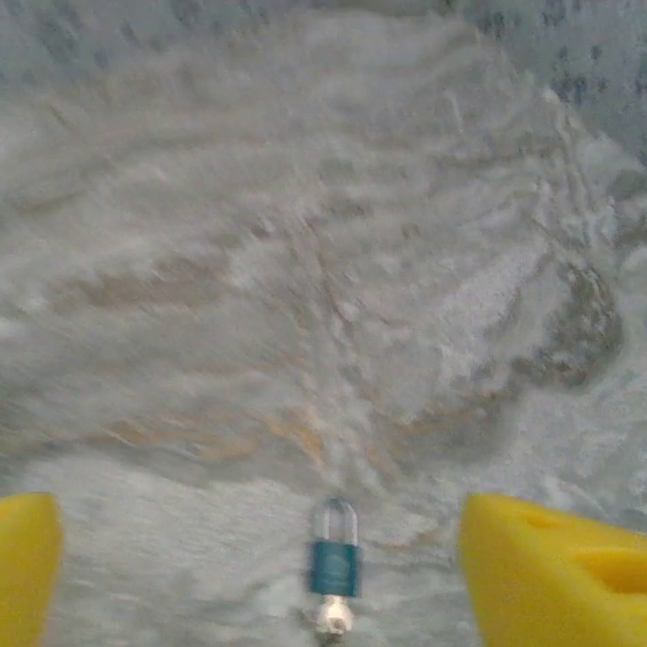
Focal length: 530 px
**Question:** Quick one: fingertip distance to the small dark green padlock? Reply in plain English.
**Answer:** The small dark green padlock sits 19.8 centimetres from the gripper's fingertips.

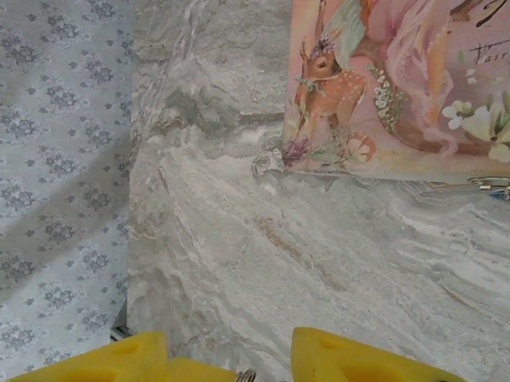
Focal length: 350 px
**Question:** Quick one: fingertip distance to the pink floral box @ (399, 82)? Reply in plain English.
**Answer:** The pink floral box sits 16.6 centimetres from the gripper's fingertips.

